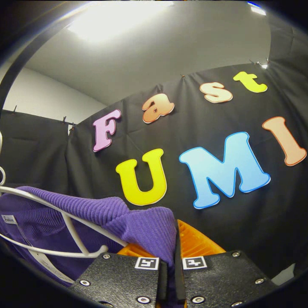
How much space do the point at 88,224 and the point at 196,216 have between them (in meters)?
0.50

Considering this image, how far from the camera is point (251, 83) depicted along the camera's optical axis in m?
0.61

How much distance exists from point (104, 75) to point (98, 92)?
44.4 centimetres

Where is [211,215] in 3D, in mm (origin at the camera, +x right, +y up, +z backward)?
(227, -286, -468)

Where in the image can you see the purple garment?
(37, 226)

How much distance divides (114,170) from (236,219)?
0.70 metres

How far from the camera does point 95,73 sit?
167.5 centimetres

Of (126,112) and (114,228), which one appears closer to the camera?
(114,228)

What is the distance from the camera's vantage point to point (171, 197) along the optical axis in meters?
0.58

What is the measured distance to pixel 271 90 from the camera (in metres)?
0.53

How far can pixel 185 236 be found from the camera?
0.11 meters

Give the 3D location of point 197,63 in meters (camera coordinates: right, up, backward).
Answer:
(0.697, 1.834, -1.835)

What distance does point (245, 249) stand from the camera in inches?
13.19

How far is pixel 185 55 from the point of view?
1.65 meters

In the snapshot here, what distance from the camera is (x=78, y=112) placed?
2040 millimetres

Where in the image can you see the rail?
(3, 89)

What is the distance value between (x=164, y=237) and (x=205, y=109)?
75.8 centimetres

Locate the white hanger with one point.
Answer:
[37, 205]

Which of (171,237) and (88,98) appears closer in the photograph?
(171,237)

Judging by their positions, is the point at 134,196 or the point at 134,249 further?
the point at 134,196
